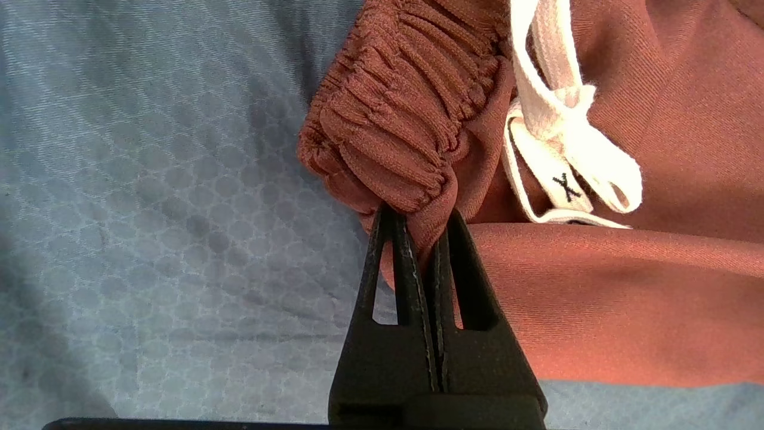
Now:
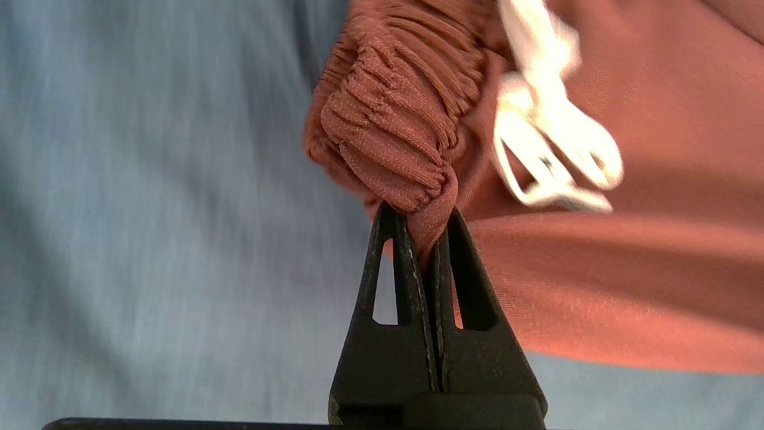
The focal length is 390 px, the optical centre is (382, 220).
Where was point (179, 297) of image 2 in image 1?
[183, 339]
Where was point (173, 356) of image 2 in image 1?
[176, 399]
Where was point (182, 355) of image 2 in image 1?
[185, 398]
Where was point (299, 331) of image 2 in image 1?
[307, 369]
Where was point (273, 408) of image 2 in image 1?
out of view
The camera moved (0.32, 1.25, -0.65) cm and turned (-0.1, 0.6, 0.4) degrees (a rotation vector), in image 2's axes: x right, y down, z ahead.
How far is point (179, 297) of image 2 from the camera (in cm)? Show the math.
Same point in image 1: (183, 339)
Lens distortion: small
With the camera's turn undone = (183, 339) rotated by (0.1, -0.6, -0.4) degrees = (179, 340)
Parallax in y = 340 - 297 = 43 px
Pixels from centre = 340 - 220 = 120 px
Depth = (focal length × move down - pixels from centre × move ahead) / parallax = (390 × 1.25 - 120 × (-0.65)) / 43 = (487.5 - (-78)) / 43 = 565.5 / 43 = 13.2 cm
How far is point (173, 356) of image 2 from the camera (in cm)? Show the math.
Same point in image 1: (176, 399)
Lens distortion: small
With the camera's turn undone = (176, 399) rotated by (0.1, -0.6, -0.4) degrees = (172, 401)
Parallax in y = 401 - 356 = 45 px
Pixels from centre = 401 - 220 = 181 px
Depth = (focal length × move down - pixels from centre × move ahead) / parallax = (390 × 1.25 - 181 × (-0.65)) / 45 = (487.5 - (-117.65)) / 45 = 605.15 / 45 = 13.4 cm
